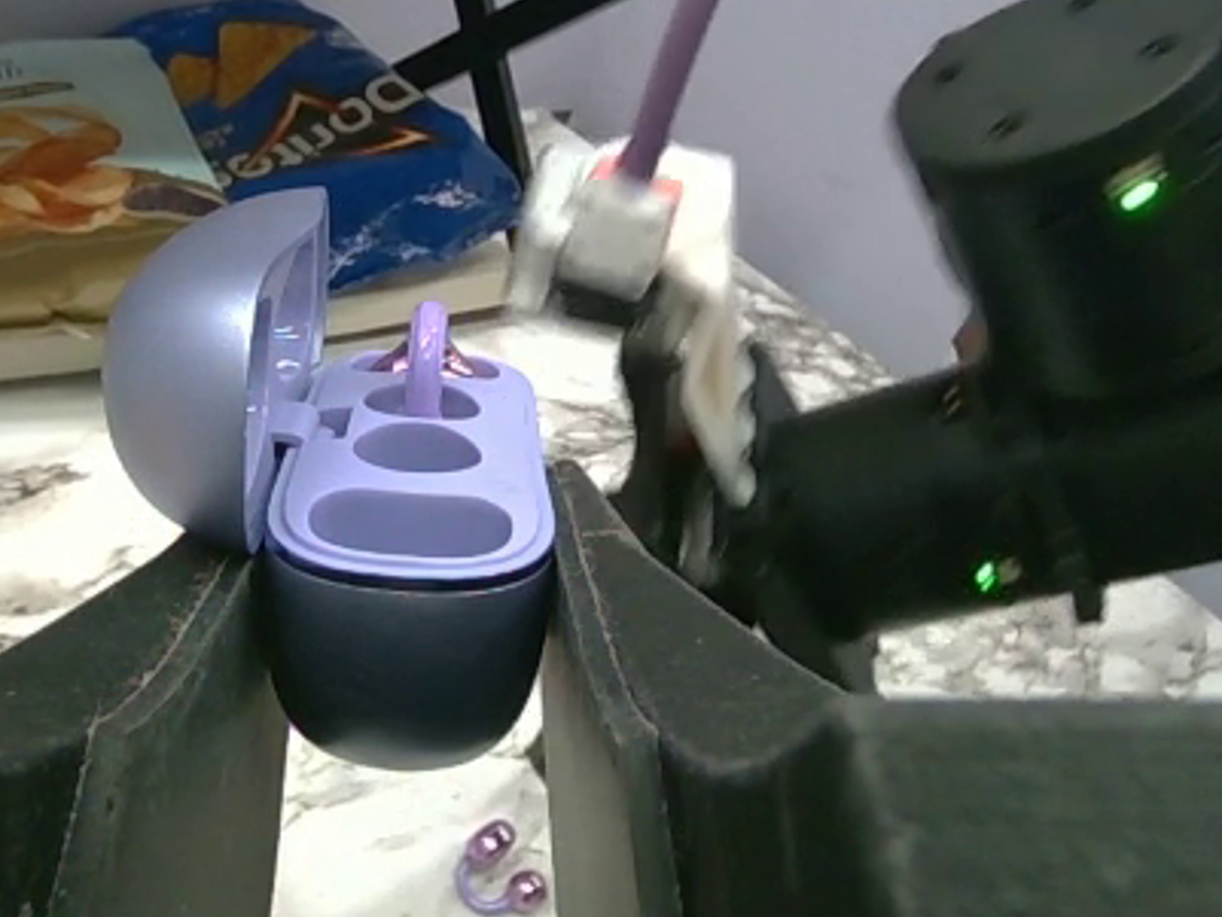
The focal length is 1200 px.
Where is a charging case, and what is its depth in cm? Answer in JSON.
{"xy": [397, 531], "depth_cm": 11.1}
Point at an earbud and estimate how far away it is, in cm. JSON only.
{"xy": [495, 842], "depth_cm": 39.8}
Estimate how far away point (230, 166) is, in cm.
63.4
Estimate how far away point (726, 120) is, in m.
0.950
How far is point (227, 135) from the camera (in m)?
0.658
